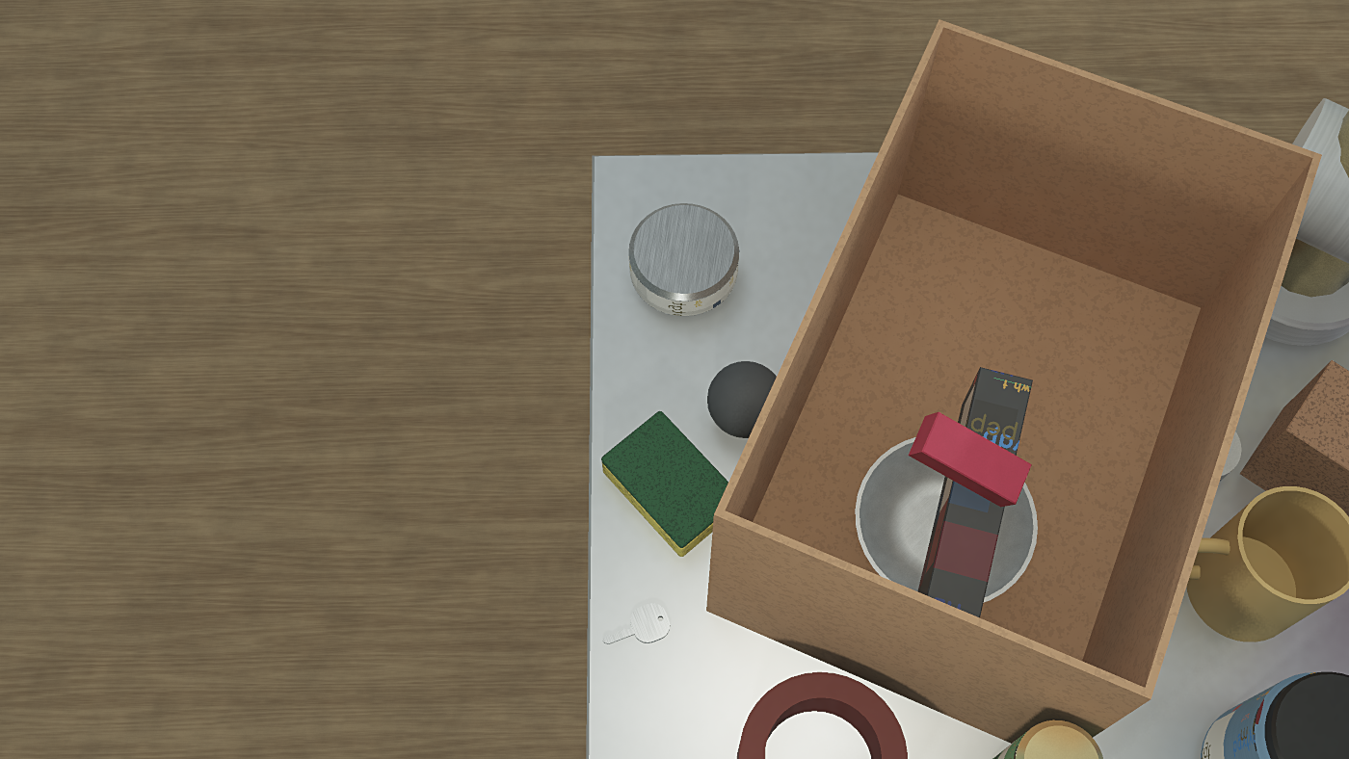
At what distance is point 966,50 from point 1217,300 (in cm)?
27.4

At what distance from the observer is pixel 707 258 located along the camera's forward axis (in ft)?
3.660

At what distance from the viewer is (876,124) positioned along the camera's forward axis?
2033 mm

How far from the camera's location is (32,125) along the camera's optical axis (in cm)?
203.2

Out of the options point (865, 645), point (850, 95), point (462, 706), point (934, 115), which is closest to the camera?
point (865, 645)

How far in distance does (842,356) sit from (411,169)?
1.047 meters

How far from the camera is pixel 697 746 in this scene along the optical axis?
3.296ft

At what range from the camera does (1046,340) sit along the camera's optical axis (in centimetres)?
112.4

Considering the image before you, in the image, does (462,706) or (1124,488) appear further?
(462,706)

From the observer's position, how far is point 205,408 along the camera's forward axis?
1.863 metres

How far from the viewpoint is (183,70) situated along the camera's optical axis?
2068 millimetres

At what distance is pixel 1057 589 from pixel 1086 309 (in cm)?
22.8

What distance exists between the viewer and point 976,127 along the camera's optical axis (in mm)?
1056

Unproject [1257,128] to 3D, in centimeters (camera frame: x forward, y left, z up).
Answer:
(203.0, -81.0, 34.8)

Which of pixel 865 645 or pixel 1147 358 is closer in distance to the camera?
pixel 865 645

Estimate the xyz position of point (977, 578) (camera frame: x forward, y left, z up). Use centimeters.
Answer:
(92.2, -19.1, -12.5)

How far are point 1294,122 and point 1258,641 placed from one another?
4.020ft
